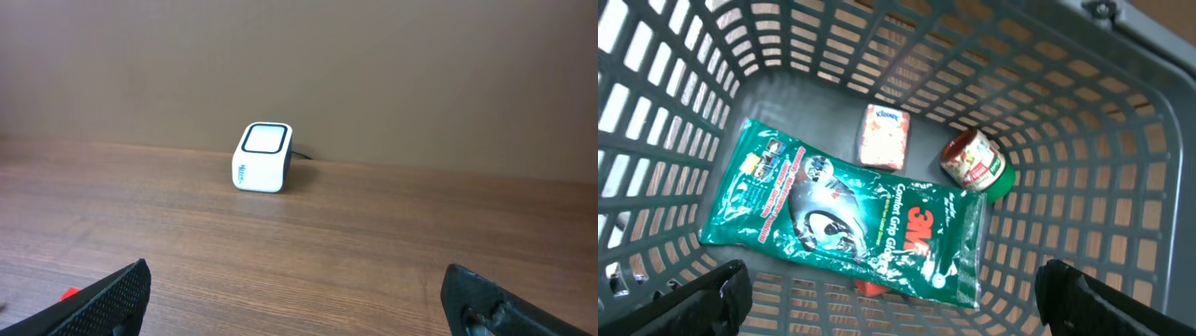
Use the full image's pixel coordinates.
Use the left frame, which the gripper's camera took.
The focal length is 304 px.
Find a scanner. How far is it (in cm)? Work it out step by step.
Location: (262, 156)
Opposite edges: (234, 154), (290, 159)
Size in the image = √((290 − 234)² + (159 − 154)²) = 56 px
Real size ≈ 9.5 cm
Distance = focal length × real size / size in the image = 304 × 9.5 / 56 = 51.6 cm
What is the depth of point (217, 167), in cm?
61.0
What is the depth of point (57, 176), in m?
0.57
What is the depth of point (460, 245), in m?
0.39
